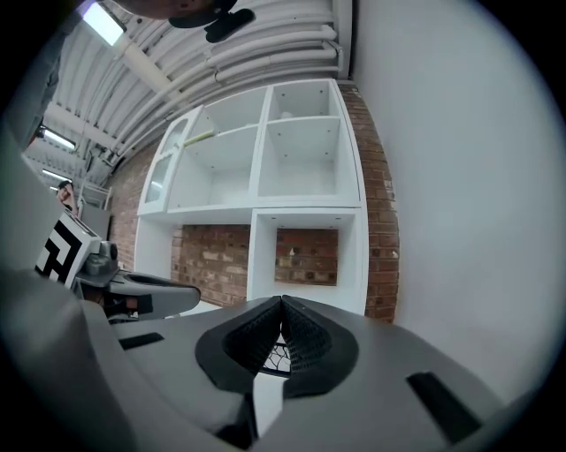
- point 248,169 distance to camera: 693 mm
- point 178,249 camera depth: 826 mm
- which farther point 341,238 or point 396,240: point 396,240
